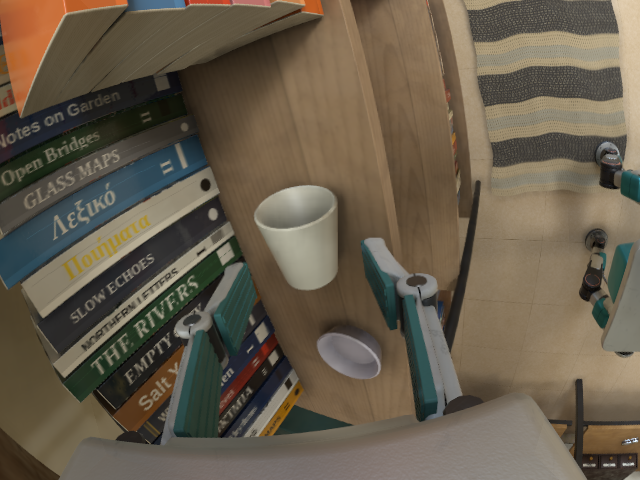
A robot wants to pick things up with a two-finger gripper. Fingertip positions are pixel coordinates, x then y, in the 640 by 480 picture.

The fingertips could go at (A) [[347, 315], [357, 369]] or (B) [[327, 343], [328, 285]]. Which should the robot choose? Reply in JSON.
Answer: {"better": "A", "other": "finger_hits_object"}

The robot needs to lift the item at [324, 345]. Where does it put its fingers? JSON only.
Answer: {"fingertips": [[317, 325], [392, 365]]}

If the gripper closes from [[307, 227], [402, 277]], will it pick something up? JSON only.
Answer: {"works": false, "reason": "finger_hits_object"}

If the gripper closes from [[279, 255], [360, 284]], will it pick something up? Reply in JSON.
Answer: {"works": true}

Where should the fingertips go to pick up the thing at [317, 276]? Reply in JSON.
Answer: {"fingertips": [[253, 222], [356, 256]]}

